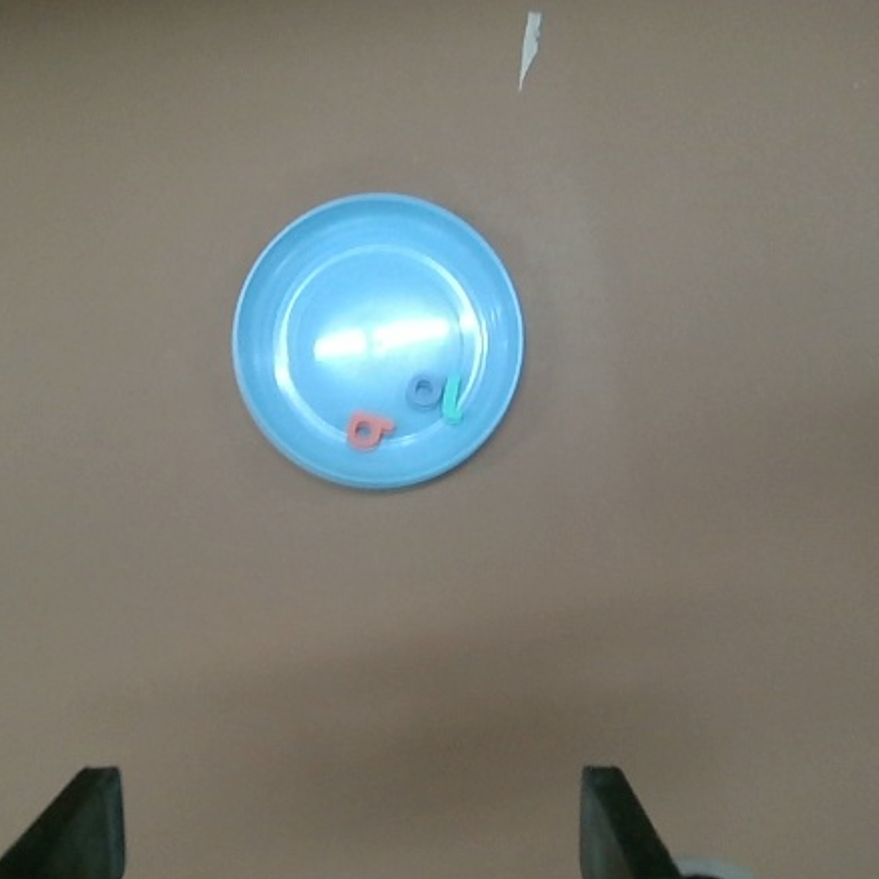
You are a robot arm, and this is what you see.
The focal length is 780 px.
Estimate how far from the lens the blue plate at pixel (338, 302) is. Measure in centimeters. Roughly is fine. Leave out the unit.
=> 54
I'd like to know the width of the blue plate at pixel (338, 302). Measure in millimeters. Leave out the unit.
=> 199
